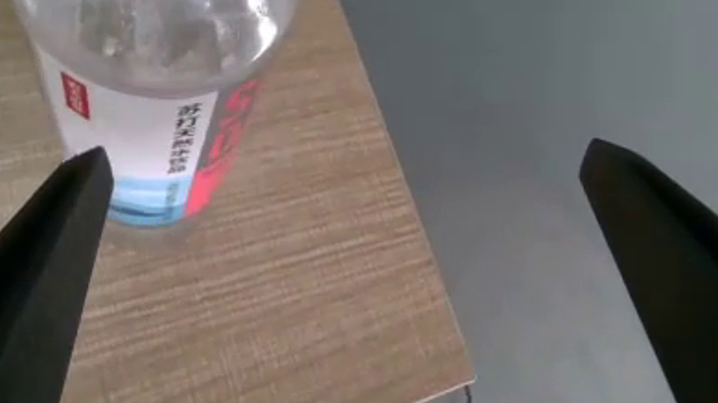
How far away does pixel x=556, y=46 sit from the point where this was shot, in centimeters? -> 143.4cm
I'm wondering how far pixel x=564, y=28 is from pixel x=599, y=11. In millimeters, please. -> 131mm
